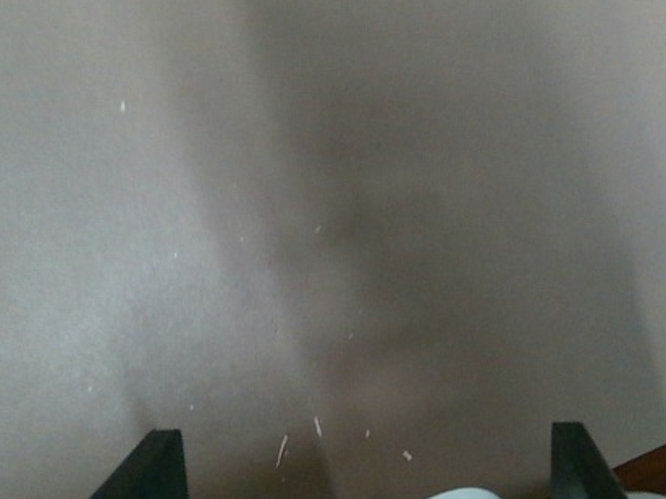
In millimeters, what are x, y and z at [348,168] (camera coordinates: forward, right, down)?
(311, 8, -40)

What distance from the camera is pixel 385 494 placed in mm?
329

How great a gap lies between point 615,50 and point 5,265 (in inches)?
12.59

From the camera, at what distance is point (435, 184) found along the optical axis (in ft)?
1.04

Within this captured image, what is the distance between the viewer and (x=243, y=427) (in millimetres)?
316

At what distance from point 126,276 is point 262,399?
0.289 feet

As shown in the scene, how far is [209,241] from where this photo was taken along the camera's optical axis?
307mm

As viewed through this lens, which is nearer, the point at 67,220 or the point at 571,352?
the point at 67,220

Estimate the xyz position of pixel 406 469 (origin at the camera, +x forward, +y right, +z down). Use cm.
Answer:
(32.9, 3.9, 11.6)

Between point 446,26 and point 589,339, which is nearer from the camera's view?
point 446,26

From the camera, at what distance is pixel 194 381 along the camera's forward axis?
0.31 metres

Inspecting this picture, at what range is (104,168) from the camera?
11.73 inches

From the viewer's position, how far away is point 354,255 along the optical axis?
0.32m

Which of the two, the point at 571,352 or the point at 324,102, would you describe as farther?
the point at 571,352

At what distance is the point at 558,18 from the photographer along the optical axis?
0.32 m

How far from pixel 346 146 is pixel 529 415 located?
0.18 meters

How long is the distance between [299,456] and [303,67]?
0.19m

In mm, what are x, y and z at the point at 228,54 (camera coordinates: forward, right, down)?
(299, -48, -92)

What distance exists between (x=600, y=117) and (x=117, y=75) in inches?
9.57

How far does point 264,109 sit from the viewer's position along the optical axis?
0.30 m

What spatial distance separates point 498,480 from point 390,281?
12.7cm
